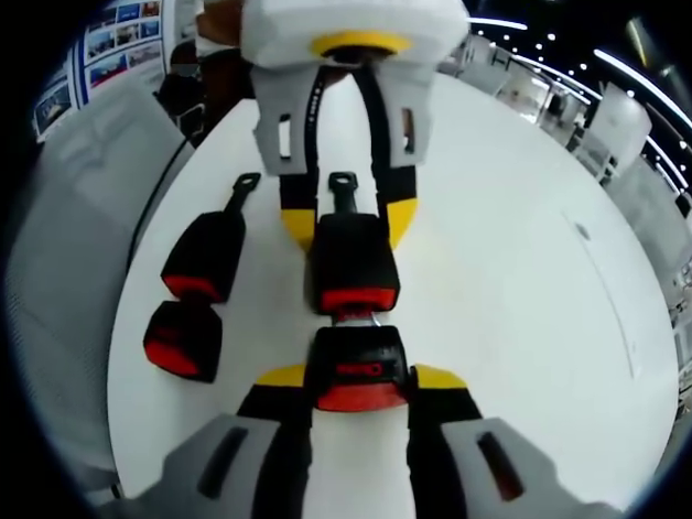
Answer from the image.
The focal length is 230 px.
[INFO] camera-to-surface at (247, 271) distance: 167 mm
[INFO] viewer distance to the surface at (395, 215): 145 mm
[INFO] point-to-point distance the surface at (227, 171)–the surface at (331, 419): 280 mm
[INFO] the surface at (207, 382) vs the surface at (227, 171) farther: the surface at (227, 171)
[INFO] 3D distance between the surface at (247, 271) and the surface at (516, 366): 218 mm
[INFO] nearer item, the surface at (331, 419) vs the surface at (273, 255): the surface at (331, 419)
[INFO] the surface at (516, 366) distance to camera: 127 mm
